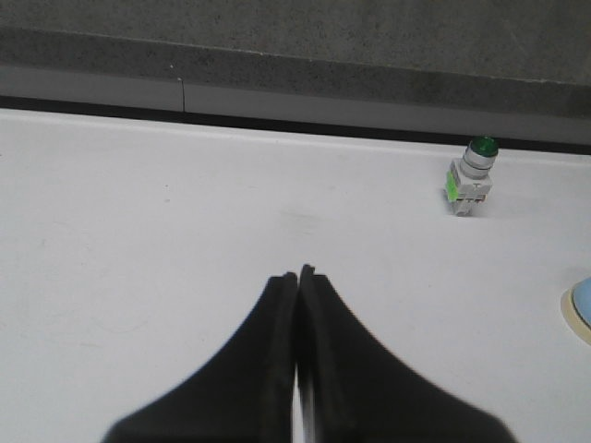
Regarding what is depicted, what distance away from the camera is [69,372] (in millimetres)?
310

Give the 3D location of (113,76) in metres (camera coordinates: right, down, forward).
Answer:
(-0.184, -0.125, 0.458)

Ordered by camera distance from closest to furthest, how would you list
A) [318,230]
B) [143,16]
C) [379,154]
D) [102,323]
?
[102,323] → [318,230] → [143,16] → [379,154]

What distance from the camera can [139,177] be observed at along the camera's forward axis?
0.442m

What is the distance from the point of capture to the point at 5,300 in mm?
339

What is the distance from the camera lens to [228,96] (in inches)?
19.14

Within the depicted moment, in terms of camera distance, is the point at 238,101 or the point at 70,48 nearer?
the point at 70,48

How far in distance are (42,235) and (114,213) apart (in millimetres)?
58

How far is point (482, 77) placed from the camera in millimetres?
468

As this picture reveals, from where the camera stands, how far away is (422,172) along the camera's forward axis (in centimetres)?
50.4

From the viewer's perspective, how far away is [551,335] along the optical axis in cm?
37.9

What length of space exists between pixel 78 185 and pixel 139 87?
4.74 inches

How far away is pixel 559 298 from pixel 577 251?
7.1cm

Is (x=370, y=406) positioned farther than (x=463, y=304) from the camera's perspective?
No

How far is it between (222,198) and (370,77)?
19.5 centimetres

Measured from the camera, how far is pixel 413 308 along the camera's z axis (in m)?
0.381

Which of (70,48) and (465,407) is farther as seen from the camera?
(70,48)

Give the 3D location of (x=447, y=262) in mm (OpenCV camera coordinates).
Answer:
(139, 57, 419)

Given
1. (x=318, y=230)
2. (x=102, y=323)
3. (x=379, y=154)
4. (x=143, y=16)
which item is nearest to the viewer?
(x=102, y=323)

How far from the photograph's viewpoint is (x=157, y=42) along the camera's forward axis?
43.2 centimetres

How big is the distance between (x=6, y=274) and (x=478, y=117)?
0.477 m

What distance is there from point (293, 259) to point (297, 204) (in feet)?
0.221

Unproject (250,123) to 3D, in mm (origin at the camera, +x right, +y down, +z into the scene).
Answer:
(-53, -90, 524)
